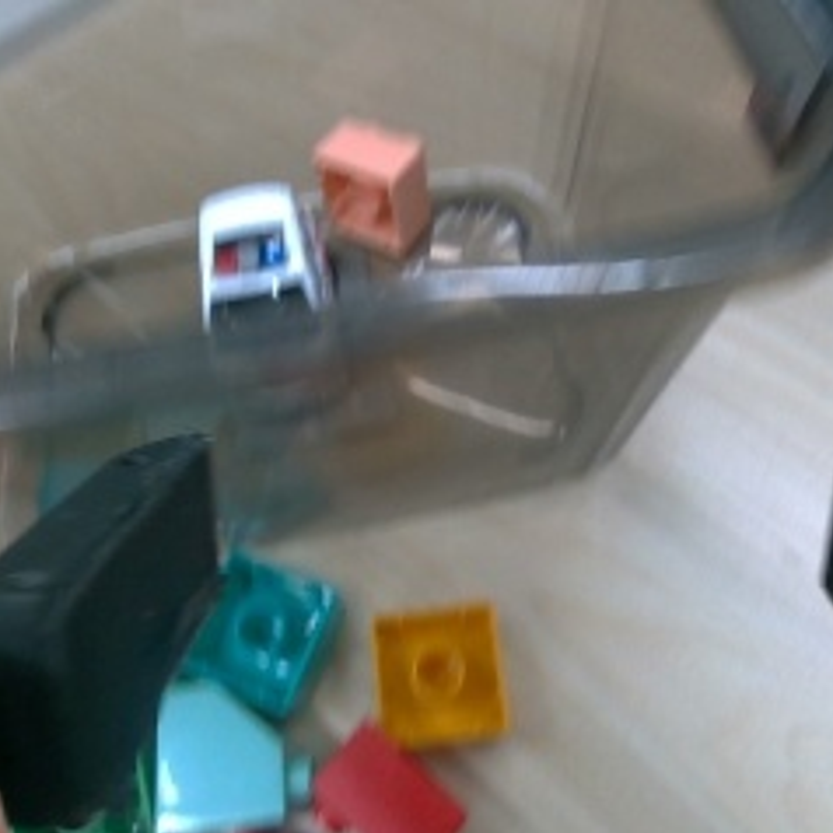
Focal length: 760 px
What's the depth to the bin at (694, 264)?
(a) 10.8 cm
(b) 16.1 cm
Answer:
a
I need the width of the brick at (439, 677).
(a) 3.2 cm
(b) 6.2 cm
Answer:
a
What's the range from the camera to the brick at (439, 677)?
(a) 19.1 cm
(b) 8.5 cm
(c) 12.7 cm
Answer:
a
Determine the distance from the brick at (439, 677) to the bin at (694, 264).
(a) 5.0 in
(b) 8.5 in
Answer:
a
